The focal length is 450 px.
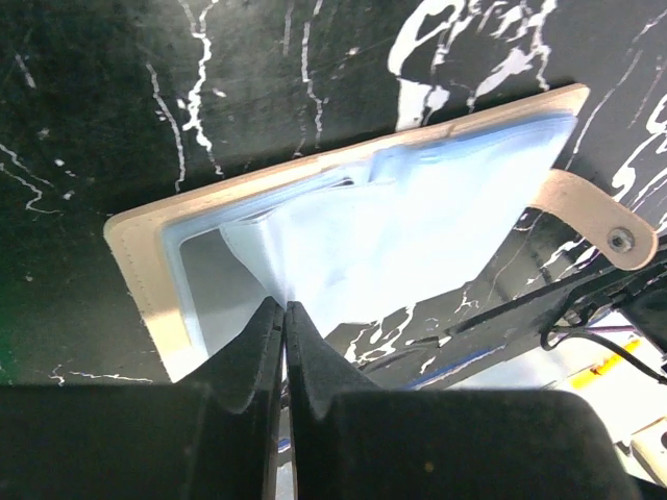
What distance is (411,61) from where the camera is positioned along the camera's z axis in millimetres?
117

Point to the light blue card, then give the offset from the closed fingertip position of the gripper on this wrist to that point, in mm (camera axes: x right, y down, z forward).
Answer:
(377, 245), offset (32, -21, 13)

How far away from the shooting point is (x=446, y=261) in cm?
19.7

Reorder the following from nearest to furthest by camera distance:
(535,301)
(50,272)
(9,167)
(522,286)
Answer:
1. (9,167)
2. (50,272)
3. (522,286)
4. (535,301)

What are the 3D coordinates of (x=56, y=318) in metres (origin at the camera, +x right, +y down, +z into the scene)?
(-0.081, 0.020, 0.124)

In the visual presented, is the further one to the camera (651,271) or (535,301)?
(651,271)

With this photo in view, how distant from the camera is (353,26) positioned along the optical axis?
10.1 cm

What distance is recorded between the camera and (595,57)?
153 millimetres

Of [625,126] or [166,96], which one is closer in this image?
[166,96]

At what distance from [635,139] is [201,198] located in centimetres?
20.1

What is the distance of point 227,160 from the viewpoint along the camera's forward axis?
0.112 meters

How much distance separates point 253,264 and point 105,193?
4.9cm

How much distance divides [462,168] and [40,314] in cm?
13.5

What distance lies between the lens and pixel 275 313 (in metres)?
0.129

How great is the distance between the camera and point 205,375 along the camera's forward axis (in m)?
0.082

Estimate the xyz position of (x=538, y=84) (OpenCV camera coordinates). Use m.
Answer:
(0.065, -0.052, 0.150)

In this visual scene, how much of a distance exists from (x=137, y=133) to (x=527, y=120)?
12.0 centimetres

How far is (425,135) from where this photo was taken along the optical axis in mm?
135
